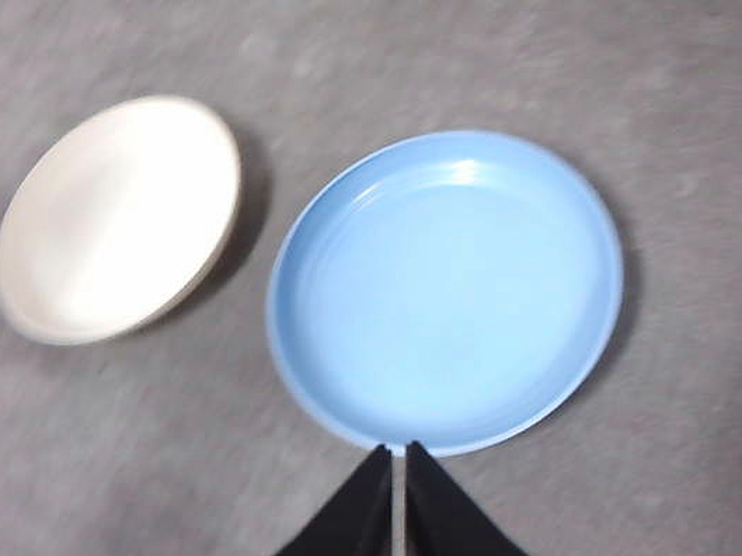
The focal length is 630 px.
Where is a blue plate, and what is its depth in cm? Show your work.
Position in the image: (446, 287)
Edges: (317, 421), (571, 167)
Apparent size = √((571 − 317)² + (421 − 167)²) = 359 px
True size ≈ 19.9 cm
Distance = focal length × true size ÷ apparent size = 630 × 19.9 ÷ 359 = 34.9 cm
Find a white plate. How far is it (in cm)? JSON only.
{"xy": [117, 218], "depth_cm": 47.7}
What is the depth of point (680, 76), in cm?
38.7
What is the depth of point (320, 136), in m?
0.456
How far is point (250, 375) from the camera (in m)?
0.394
